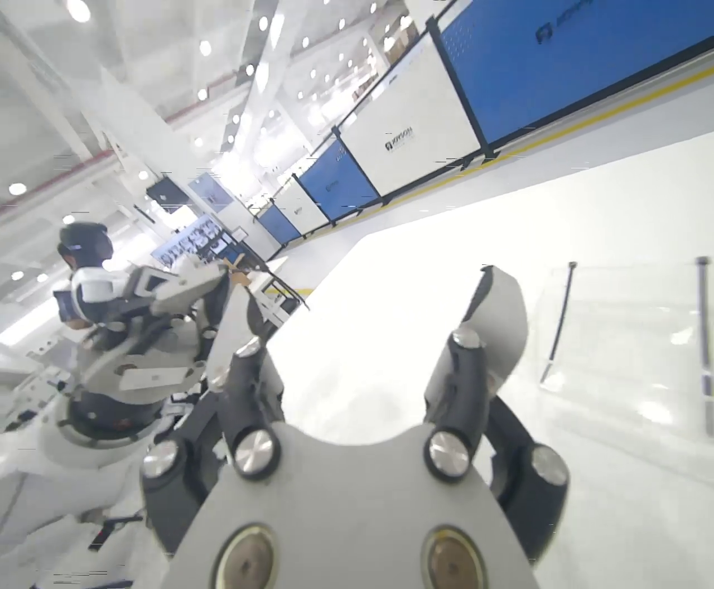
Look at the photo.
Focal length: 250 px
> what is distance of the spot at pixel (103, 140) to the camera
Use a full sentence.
The distance between the camera and the spot at pixel (103, 140) comes out to 375cm.
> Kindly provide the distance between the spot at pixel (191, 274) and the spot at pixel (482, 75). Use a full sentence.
Measured in 3D, the distance from the spot at pixel (191, 274) to the spot at pixel (482, 75) is 253cm.
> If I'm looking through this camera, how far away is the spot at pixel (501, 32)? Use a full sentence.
The z-distance from the camera to the spot at pixel (501, 32) is 170cm.
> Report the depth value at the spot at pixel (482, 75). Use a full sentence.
Seen from the camera, the spot at pixel (482, 75) lies at a depth of 193cm.
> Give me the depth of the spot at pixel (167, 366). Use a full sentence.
The z-distance from the camera to the spot at pixel (167, 366) is 19cm.
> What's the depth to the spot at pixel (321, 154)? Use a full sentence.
The spot at pixel (321, 154) lies at roughly 344cm from the camera.
